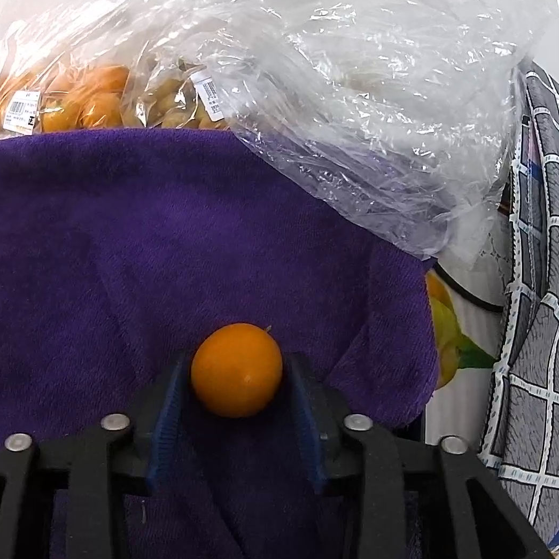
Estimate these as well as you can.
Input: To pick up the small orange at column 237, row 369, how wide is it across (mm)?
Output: about 31 millimeters
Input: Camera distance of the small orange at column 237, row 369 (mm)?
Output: about 101 millimeters
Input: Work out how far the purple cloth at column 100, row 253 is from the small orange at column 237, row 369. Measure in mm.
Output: about 97 millimeters
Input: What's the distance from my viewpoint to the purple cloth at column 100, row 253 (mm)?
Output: about 156 millimeters
